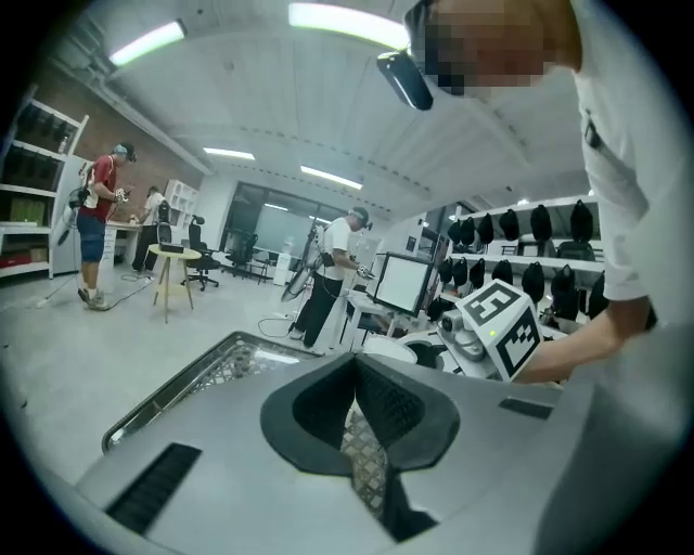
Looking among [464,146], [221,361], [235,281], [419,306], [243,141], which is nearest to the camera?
[221,361]

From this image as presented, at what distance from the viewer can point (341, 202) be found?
171.15 inches

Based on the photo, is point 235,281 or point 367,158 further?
point 235,281

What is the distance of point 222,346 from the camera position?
1.514ft

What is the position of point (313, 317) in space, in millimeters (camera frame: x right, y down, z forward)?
(-387, 441, 1644)

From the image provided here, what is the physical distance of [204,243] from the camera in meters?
2.26

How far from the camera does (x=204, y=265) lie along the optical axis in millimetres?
2121

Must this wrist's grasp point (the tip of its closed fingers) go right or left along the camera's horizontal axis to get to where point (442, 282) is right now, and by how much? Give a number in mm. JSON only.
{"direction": "right", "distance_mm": 942}

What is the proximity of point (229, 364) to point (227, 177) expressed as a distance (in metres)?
5.35

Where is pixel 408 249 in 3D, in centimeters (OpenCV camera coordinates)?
(176.4, -77.0, 488.2)

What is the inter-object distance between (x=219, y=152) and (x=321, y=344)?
391.9 centimetres

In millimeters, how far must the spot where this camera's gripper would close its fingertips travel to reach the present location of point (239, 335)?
665

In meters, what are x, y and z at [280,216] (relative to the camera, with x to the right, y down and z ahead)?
(-1.966, -1.624, 4.189)

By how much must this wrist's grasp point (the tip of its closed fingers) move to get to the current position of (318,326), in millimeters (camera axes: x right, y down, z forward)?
(-356, 499, 1552)

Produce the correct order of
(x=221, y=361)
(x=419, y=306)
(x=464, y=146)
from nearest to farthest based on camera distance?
1. (x=221, y=361)
2. (x=419, y=306)
3. (x=464, y=146)

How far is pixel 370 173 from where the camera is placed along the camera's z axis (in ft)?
8.53

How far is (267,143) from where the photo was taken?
7.162 ft

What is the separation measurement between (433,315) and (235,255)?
4189mm

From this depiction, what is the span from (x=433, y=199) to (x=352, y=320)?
2.94 m

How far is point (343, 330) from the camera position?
2.03 metres

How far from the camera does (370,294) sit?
1.67 metres

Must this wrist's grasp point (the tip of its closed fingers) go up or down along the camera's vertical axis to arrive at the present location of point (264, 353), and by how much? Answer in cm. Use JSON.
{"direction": "down", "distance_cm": 24.0}

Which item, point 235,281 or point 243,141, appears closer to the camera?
point 243,141

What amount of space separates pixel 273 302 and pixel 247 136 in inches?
119.14

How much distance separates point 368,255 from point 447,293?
2.87m

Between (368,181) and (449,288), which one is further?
(368,181)

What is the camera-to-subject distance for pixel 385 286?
1.36m
